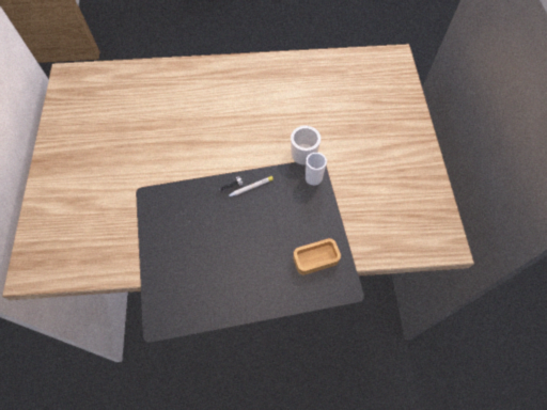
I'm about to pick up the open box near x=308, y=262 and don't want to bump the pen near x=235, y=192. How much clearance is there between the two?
16.5 cm
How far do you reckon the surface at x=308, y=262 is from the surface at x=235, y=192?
20.7 cm
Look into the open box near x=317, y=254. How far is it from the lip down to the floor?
2.0 cm
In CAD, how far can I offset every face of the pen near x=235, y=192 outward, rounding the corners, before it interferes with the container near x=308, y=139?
6.3 cm
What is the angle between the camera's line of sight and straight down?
27°
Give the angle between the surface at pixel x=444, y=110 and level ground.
90°
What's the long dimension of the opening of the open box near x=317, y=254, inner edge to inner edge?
7.2 cm
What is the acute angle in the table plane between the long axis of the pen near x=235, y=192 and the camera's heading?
65°
